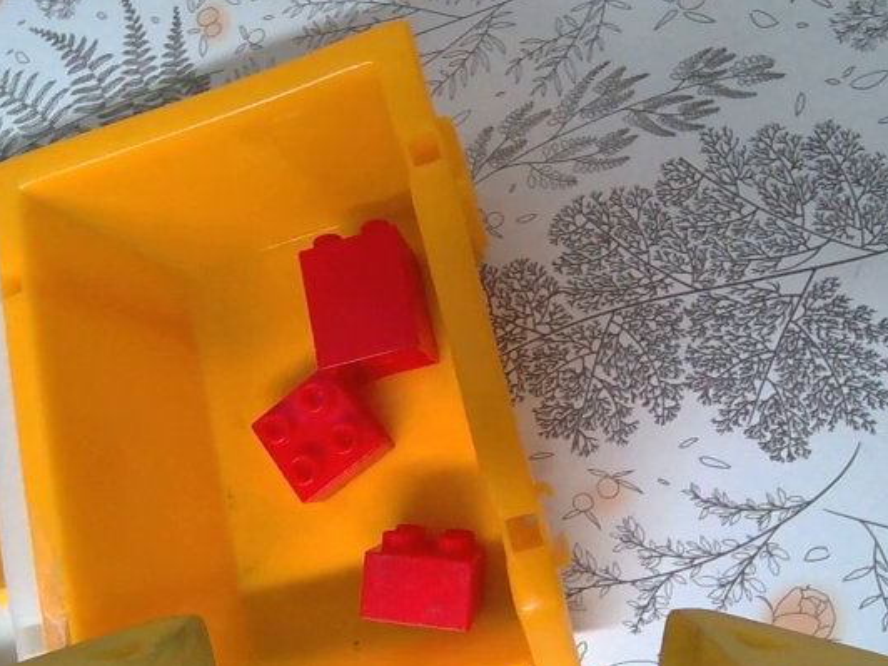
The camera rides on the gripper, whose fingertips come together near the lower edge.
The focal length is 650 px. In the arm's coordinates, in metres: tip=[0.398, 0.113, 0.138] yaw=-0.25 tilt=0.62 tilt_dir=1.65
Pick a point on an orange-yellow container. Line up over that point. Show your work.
Orange-yellow container: at (141, 329)
Going straight down, the gripper lands at: (517, 558)
Error right in the picture ≈ -0.111 m
Error up in the picture ≈ 0.074 m
Picture right, in the arm's axes = (cos(yaw), sin(yaw)) = (cos(-0.25), sin(-0.25)) = (0.969, -0.247)
Picture up, in the arm's axes = (-sin(yaw), cos(yaw)) = (0.247, 0.969)
Move = error right * picture right + error up * picture up = -0.111 * (0.969, -0.247) + 0.074 * (0.247, 0.969) = (-0.089, 0.099) m
Goal = tip + move = (0.398, 0.113) + (-0.089, 0.099) = (0.309, 0.212) m
Distance to move = sqrt((-0.089)^2 + 0.099^2) = 0.133 m
Lined up to begin with (within 0.02 m)? 0.133 >= 0.02, so no
